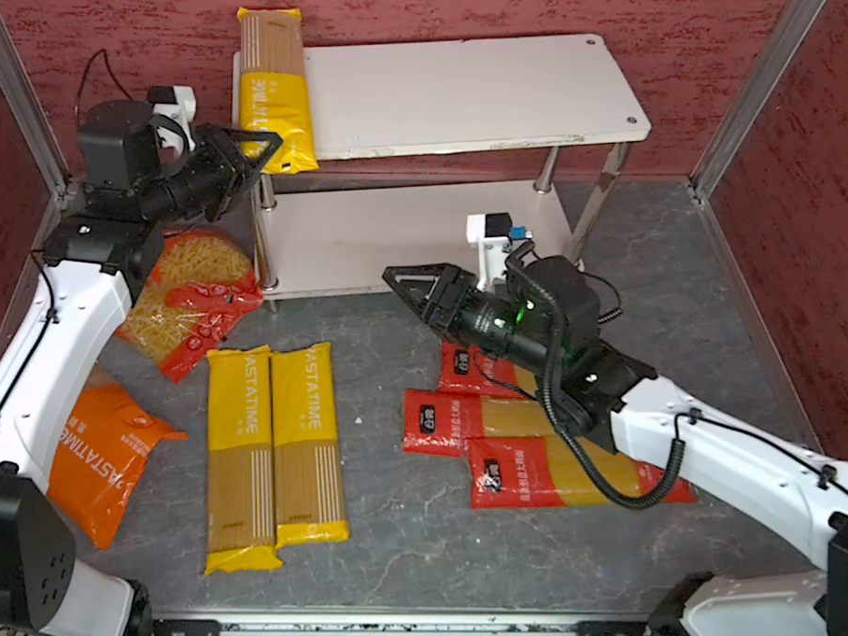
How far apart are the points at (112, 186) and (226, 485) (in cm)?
45.8
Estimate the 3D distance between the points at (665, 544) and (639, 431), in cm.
38.3
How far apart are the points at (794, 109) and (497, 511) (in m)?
0.752
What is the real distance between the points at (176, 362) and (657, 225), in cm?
83.4
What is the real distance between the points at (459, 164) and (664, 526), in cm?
67.1
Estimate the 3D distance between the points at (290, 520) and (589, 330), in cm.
45.2
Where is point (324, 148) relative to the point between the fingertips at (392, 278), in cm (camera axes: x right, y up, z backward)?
-7.8, 15.0, -1.5
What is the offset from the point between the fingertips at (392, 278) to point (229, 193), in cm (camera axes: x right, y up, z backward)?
-17.1, 9.1, 7.6
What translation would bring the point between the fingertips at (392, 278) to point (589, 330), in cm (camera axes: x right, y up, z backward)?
17.0, -3.8, 15.3
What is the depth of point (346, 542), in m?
0.835
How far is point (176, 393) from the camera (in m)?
0.960
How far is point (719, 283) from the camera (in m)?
1.107
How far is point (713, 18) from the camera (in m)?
1.019
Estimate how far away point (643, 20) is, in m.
1.015
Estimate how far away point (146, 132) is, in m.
0.589
